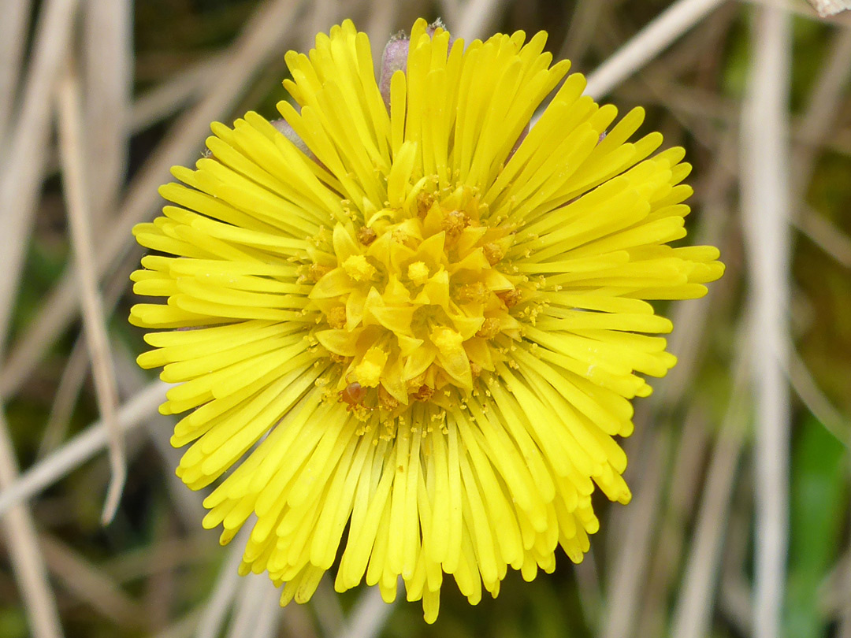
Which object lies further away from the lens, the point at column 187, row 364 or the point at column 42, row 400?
point at column 42, row 400
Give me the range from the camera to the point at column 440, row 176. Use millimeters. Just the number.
57
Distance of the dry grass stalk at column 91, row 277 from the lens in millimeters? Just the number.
70
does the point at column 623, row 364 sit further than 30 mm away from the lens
Yes.
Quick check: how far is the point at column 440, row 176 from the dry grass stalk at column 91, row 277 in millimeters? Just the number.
24
